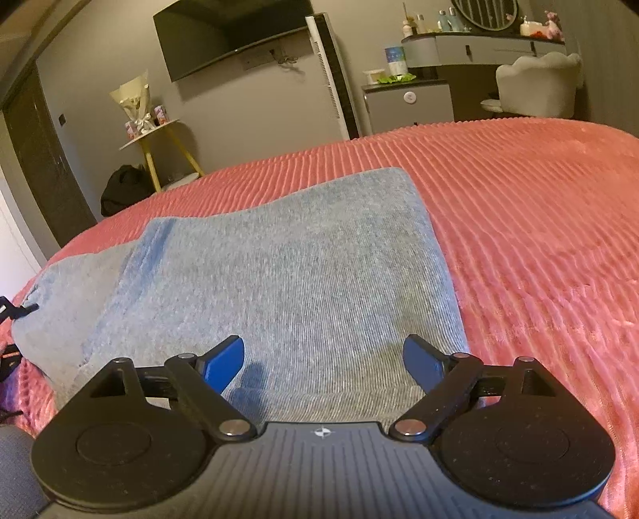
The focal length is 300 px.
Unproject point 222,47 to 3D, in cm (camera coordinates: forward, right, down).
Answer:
(138.0, -63.2, -141.6)

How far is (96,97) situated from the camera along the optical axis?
5.169 ft

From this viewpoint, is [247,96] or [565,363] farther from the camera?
[247,96]

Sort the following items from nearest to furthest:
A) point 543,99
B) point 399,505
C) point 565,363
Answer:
point 399,505, point 565,363, point 543,99

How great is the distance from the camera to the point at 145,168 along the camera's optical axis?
6.054 ft

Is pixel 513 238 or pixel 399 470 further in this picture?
pixel 513 238

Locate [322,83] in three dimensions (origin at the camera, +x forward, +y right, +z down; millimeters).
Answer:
(1570, -10, -1183)

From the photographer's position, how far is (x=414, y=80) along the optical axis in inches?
47.22

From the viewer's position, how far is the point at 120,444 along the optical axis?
0.147 ft

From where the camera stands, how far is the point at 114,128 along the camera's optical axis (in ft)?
5.72

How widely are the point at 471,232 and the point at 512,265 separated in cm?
5.4

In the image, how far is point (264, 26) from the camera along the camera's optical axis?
1.30 m

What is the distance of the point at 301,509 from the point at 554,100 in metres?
1.46

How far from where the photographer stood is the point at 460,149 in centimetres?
38.7

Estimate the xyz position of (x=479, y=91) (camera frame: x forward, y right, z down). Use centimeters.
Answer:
(112.1, 75.9, -90.1)

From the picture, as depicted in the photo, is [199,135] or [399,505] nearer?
[399,505]

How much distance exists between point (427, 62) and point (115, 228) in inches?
57.02

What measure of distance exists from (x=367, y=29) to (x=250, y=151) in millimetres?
1116

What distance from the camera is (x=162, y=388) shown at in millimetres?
81

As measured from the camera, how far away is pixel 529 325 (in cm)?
15.3

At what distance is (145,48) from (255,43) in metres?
0.90

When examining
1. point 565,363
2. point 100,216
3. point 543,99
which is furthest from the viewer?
point 100,216

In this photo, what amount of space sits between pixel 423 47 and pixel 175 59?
153.3 cm
